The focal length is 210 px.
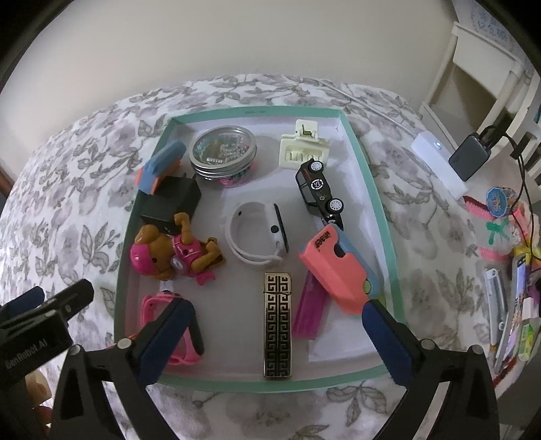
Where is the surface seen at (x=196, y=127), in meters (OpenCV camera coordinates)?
(-0.107, -0.153, 0.243)

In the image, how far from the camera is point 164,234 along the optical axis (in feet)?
0.504

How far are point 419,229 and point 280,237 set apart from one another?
168mm

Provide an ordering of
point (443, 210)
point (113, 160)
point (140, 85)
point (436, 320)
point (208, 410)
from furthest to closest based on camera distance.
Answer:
point (140, 85) > point (113, 160) > point (443, 210) > point (436, 320) > point (208, 410)

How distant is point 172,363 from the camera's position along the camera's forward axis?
12.6 cm

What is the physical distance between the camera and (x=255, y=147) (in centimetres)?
19.0

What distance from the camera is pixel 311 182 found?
177 mm

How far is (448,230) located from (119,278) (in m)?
0.363

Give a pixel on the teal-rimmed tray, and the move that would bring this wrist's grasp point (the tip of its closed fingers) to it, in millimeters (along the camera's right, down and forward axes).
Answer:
(379,206), offset (96, -66, 45)

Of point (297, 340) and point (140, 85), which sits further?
point (140, 85)

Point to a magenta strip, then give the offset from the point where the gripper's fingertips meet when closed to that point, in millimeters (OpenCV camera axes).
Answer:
[309,315], offset (26, 23, 23)

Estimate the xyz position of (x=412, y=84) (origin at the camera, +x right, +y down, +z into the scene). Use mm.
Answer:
(333, -373, 313)

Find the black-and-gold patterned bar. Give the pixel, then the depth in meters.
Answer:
(277, 325), 0.141 meters

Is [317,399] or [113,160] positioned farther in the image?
[113,160]

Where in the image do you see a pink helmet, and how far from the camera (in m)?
(142, 260), 0.138 m

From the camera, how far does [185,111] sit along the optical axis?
0.880ft

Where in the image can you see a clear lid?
[221,154]

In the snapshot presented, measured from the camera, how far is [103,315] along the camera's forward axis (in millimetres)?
150

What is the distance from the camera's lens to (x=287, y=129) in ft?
0.809

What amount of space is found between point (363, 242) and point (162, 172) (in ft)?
0.659

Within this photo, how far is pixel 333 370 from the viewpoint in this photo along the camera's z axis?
0.460 feet

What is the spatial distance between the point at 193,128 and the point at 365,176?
0.230m
